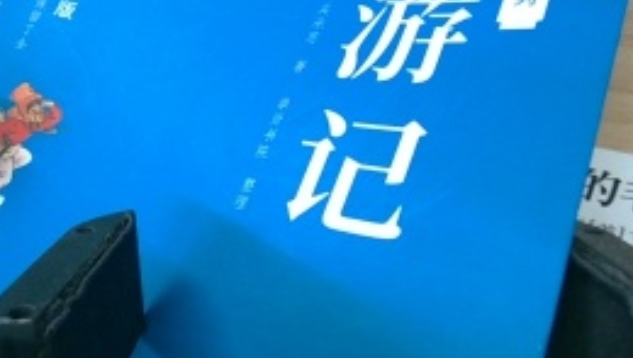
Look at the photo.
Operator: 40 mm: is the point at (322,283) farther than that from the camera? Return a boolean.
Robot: true
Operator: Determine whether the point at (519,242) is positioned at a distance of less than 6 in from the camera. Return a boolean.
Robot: true
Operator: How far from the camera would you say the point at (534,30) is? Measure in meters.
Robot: 0.09 m
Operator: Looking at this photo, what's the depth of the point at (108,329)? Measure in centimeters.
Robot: 7 cm
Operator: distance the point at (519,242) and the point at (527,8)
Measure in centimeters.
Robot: 4 cm
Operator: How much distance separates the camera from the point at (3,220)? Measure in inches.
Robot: 4 in
